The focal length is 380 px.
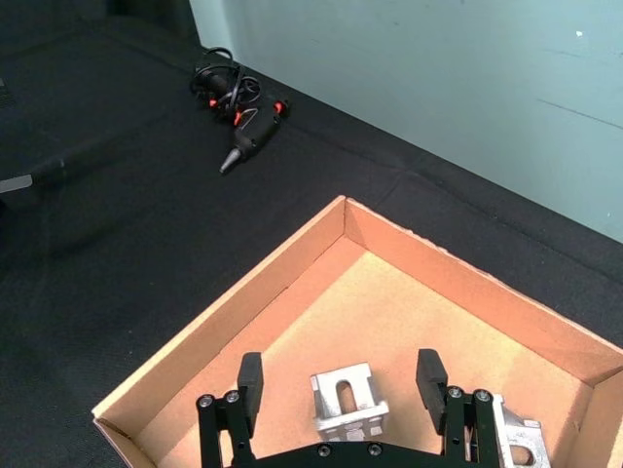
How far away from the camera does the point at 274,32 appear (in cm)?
82.0

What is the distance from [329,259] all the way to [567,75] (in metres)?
0.44

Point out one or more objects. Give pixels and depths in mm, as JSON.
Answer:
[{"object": "box floor", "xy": [292, 350], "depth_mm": 244}]

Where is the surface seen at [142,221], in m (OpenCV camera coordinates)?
(-0.141, -0.011, 0.320)

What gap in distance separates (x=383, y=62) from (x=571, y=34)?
0.955 ft

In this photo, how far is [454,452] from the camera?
12.0 cm

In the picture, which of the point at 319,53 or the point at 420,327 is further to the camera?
the point at 319,53

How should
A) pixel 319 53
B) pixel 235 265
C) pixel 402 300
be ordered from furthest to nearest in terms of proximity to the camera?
pixel 319 53
pixel 235 265
pixel 402 300

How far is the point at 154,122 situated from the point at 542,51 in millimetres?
492

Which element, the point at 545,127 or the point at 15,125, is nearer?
the point at 15,125

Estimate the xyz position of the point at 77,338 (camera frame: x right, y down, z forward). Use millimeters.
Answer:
(-155, 69, 252)

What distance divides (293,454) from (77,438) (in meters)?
0.17

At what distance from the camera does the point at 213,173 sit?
1.181ft

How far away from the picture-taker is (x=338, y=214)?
28.3 cm

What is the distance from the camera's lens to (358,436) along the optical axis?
8.16 inches

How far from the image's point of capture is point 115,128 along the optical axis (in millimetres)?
410

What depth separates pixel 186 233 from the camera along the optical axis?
31.2 centimetres

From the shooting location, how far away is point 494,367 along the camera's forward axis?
0.24 metres
